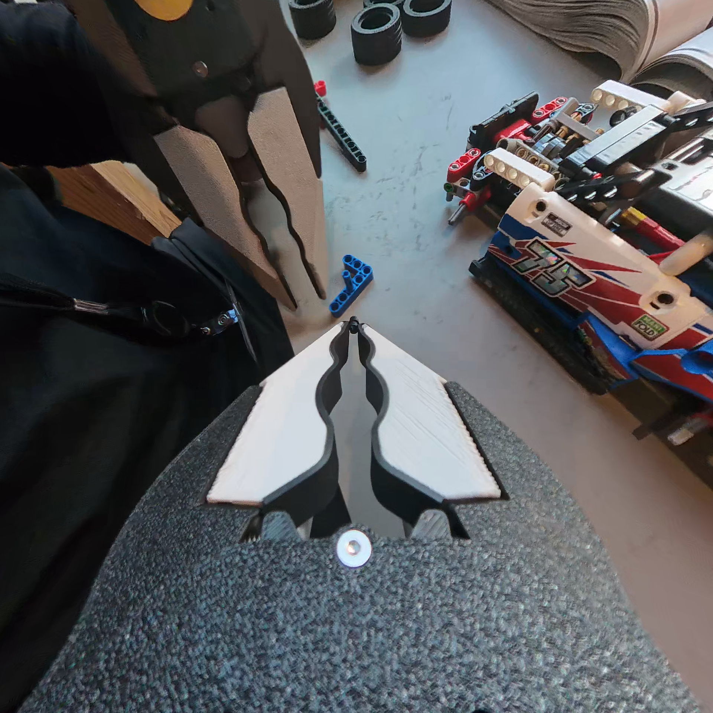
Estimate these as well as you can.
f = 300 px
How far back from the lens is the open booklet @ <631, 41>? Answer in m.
About 0.198 m
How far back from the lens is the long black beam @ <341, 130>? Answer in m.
About 0.237 m
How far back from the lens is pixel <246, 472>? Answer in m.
About 0.068 m
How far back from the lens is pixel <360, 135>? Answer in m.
About 0.245 m
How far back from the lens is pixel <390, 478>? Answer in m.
About 0.070 m
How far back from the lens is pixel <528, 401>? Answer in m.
About 0.159 m
